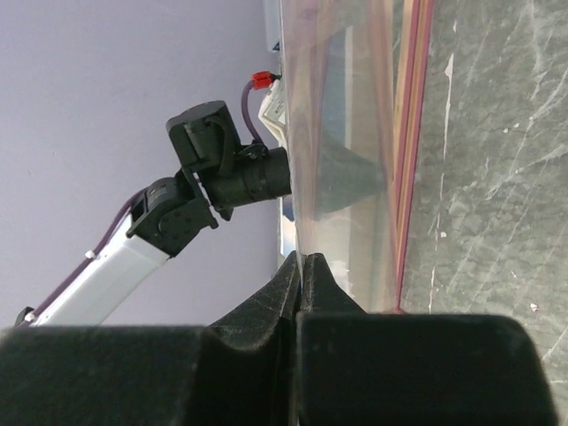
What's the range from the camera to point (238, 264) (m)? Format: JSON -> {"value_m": 0.883}
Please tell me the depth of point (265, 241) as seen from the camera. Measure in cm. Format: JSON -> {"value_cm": 89.2}
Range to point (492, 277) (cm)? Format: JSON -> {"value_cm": 32.5}
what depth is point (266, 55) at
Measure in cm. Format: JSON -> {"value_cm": 80.4}
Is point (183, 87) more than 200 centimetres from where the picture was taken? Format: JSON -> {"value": false}
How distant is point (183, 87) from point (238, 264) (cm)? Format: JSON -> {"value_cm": 38.8}
